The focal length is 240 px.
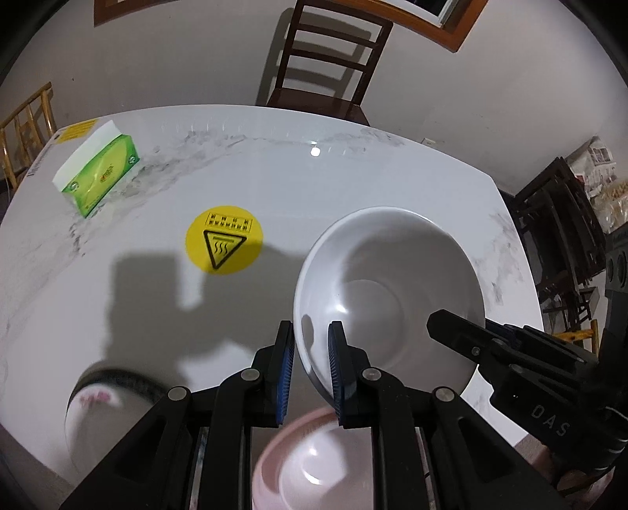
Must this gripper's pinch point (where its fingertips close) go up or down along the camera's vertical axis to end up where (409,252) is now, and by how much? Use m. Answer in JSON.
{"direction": "up", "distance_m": 0.044}

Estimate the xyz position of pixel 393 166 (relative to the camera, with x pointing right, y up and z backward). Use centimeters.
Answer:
(15.6, 19.6, -42.5)

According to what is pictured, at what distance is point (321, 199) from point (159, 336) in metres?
0.280

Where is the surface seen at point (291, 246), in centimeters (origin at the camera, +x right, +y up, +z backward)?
(-2.6, 2.5, -30.0)

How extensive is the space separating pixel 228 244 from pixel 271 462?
0.237 meters

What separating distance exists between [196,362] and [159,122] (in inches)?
17.46

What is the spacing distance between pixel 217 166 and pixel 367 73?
0.759m

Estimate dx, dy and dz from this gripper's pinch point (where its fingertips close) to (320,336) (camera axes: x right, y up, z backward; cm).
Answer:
(0.5, -0.7, -1.1)

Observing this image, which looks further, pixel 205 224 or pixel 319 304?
pixel 205 224

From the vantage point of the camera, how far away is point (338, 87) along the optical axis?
84.5 cm

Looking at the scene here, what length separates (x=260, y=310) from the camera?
0.258 metres

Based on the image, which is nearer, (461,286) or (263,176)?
(461,286)

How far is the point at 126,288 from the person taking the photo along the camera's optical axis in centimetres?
22.4

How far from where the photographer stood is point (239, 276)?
0.879ft

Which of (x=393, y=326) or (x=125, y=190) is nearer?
(x=393, y=326)

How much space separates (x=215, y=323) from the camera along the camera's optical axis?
0.240m

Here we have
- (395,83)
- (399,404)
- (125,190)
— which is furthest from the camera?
(395,83)

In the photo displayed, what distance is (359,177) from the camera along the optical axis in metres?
0.384

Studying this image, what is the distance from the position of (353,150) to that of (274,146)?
14.9cm

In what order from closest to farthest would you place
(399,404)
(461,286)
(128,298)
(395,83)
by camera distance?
(399,404), (461,286), (128,298), (395,83)

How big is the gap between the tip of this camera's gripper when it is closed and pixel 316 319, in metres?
0.010

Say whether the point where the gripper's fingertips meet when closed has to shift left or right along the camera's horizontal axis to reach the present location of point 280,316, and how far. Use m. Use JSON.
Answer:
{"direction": "left", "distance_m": 0.035}

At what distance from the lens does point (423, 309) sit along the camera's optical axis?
154 millimetres

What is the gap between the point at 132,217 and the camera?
26.0 centimetres

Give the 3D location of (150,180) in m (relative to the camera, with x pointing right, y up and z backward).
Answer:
(-0.247, 0.131, -0.289)

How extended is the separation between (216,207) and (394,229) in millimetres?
244

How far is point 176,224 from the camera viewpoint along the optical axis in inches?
10.77
